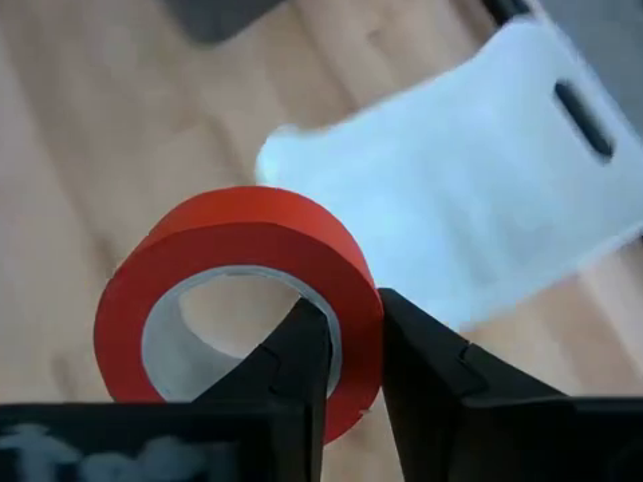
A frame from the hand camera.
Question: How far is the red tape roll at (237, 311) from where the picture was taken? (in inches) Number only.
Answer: 11.6

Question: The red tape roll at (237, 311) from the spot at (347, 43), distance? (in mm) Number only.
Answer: 219

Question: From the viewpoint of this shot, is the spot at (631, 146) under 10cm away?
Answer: No

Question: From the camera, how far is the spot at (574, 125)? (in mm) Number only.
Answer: 266

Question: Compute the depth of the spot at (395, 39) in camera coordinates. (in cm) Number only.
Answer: 33.8

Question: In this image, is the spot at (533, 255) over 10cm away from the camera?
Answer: Yes

